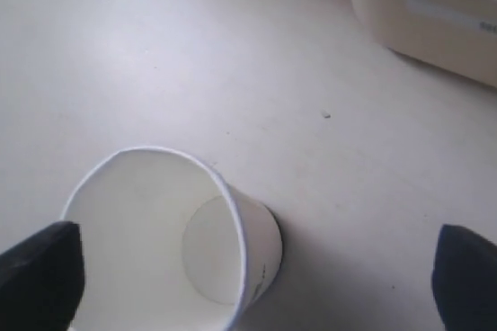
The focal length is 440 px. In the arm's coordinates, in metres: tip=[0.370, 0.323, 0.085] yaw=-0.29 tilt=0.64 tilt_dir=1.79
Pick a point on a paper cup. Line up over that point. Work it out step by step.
Paper cup: at (181, 251)
Spot straight below the gripper: (329, 241)
Error right in the picture ≈ -0.078 m
Error up in the picture ≈ -0.008 m
Picture right, in the arm's axes = (cos(yaw), sin(yaw)) = (cos(-0.29), sin(-0.29)) = (0.958, -0.286)
Picture up, in the arm's axes = (-sin(yaw), cos(yaw)) = (0.286, 0.958)
Move = error right · picture right + error up · picture up = -0.078 · (0.958, -0.286) + (-0.008) · (0.286, 0.958) = (-0.077, 0.015) m
New position = tip + move = (0.370, 0.323) + (-0.077, 0.015) = (0.293, 0.338) m
Length of the move = √((-0.077)² + 0.015²) = 0.078 m
Lined up to begin with (within 0.02 m)? 0.078 ≥ 0.02, so no
